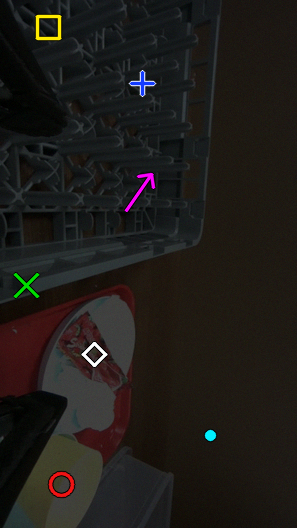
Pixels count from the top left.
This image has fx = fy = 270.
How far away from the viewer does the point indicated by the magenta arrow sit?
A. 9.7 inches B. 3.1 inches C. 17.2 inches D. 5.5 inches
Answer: C.
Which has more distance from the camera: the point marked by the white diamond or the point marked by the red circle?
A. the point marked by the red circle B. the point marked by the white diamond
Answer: B.
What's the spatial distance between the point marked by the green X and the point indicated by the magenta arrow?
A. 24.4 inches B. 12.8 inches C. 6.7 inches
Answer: B.
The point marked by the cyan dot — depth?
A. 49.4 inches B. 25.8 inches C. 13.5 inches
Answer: B.
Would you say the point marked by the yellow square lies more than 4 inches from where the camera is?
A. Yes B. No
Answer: A.
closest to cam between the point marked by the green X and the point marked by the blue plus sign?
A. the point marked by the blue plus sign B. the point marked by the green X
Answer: B.
